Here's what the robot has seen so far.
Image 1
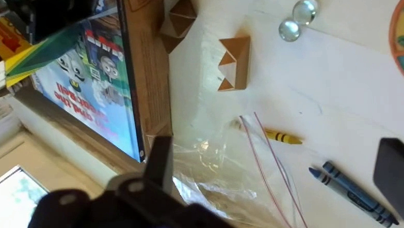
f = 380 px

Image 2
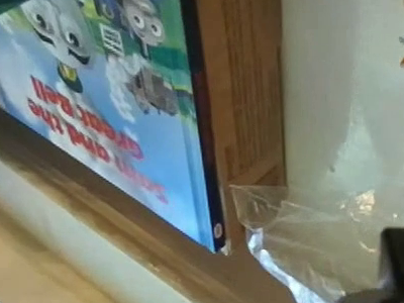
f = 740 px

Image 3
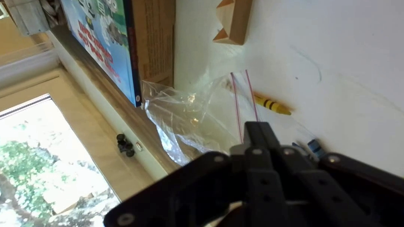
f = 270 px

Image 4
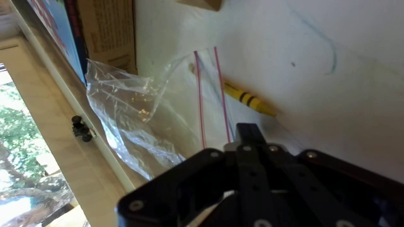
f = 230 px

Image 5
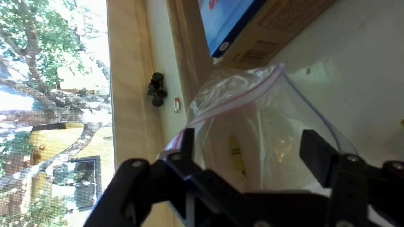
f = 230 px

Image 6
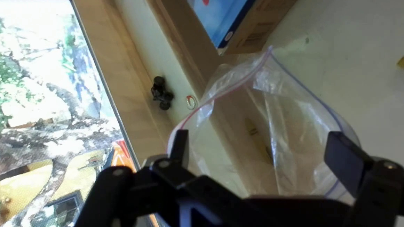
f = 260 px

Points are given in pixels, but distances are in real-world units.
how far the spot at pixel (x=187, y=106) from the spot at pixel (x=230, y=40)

Approximately 9 cm.

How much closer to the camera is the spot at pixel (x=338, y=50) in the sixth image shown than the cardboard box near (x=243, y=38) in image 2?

14 cm.

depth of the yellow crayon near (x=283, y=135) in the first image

Approximately 38 cm.

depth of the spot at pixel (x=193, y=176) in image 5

Approximately 9 cm.

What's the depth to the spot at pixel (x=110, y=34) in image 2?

Approximately 37 cm.

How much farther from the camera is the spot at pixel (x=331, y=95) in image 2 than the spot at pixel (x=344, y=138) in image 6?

23 cm.

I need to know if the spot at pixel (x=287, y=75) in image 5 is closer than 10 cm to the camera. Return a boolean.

False

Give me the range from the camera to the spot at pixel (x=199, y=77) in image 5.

Approximately 27 cm.

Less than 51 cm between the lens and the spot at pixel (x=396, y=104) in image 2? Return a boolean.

True

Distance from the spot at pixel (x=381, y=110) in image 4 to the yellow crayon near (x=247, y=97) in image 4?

Approximately 7 cm.

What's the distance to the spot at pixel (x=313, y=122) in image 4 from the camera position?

Approximately 13 cm.

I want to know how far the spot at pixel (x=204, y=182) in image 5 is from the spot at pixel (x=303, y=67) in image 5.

Approximately 15 cm.

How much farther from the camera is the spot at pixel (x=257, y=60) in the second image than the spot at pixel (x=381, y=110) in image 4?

26 cm.

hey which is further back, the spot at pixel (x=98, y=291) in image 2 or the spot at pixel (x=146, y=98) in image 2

The spot at pixel (x=98, y=291) in image 2.

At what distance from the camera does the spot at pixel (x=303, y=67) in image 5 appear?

Approximately 19 cm.

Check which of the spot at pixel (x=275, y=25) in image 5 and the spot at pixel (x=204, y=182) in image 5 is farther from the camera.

The spot at pixel (x=275, y=25) in image 5.

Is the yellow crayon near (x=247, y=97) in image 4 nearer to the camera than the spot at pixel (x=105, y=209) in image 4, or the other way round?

The yellow crayon near (x=247, y=97) in image 4.

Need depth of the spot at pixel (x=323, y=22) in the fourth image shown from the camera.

Approximately 11 cm.

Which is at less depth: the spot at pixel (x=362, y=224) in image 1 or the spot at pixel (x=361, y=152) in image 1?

The spot at pixel (x=361, y=152) in image 1.

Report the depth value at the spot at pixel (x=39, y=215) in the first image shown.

Approximately 10 cm.

